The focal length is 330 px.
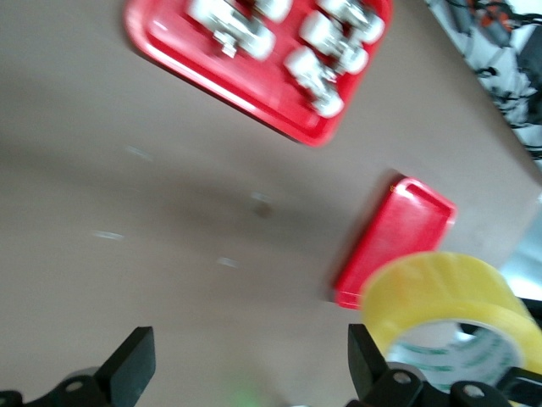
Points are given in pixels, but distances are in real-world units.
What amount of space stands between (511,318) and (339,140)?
43.3cm

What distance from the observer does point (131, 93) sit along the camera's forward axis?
415 mm

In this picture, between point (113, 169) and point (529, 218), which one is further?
point (529, 218)

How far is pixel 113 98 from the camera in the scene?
408mm

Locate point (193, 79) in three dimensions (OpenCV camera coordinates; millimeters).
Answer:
(-106, -169, 432)

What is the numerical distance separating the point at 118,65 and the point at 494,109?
0.842m

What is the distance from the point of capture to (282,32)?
0.472 metres

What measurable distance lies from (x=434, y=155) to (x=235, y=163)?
19.47 inches

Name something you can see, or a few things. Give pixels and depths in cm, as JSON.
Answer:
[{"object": "tape", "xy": [449, 296], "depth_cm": 23.2}]

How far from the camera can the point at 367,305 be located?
10.81 inches

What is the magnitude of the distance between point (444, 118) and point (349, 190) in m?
0.283

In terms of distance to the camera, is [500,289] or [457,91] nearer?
[500,289]

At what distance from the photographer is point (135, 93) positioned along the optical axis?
417 millimetres

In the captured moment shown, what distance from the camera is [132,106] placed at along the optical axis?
42.1cm

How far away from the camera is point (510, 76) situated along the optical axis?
770mm

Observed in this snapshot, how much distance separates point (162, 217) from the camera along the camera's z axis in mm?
499

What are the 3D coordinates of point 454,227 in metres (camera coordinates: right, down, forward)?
(0.511, 0.058, 0.923)
